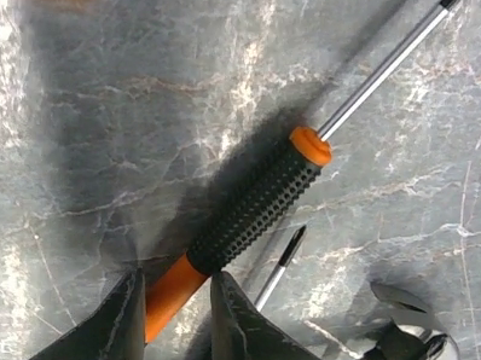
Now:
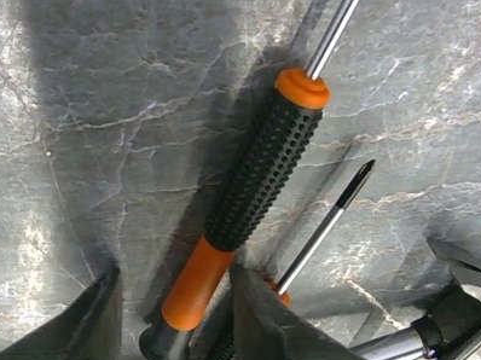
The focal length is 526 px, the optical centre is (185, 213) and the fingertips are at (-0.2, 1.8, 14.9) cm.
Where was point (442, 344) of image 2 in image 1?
out of view
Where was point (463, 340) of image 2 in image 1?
out of view
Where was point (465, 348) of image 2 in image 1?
out of view
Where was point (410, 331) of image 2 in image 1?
out of view
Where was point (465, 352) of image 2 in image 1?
out of view
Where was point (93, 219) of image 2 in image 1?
[77, 285]
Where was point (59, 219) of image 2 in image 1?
[47, 287]
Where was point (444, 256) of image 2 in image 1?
[384, 298]
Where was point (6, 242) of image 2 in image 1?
[1, 308]
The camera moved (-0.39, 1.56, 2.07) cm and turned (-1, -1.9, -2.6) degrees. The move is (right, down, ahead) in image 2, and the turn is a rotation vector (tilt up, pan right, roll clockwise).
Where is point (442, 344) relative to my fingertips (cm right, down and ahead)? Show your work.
Match in image 1: out of view, so can't triangulate
Depth ≈ 16.0 cm
Right of the camera = (x - centre x) × depth / focal length = (442 - 185) × 16.0 / 526 = 7.8 cm
Down from the camera = (y - centre y) × depth / focal length = (344 - 213) × 16.0 / 526 = 4.0 cm
Offset = (right, down, depth) - fingertips = (7.8, 4.0, 16.0) - (-0.2, 1.8, 14.9) = (8.0, 2.2, 1.1) cm
Between the fingers? no
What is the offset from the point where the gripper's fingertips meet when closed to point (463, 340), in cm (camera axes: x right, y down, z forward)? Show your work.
Match in image 1: out of view, so can't triangulate
Depth ≈ 15.4 cm
Right of the camera = (x - centre x) × depth / focal length = (463 - 185) × 15.4 / 526 = 8.1 cm
Down from the camera = (y - centre y) × depth / focal length = (340 - 213) × 15.4 / 526 = 3.7 cm
Offset = (right, down, depth) - fingertips = (8.1, 3.7, 15.4) - (-0.2, 1.8, 14.9) = (8.3, 1.9, 0.5) cm
Between the fingers? no
